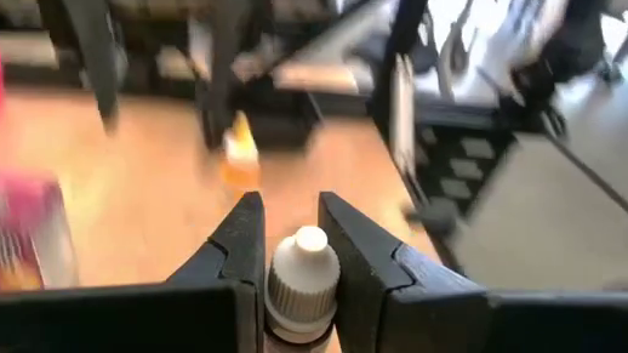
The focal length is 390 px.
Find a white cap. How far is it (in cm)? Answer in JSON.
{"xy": [303, 278], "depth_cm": 7.4}
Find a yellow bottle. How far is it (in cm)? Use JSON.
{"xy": [241, 176], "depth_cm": 35.8}
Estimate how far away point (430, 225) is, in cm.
43.1
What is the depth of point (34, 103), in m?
0.547
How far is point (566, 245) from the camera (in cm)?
163.4
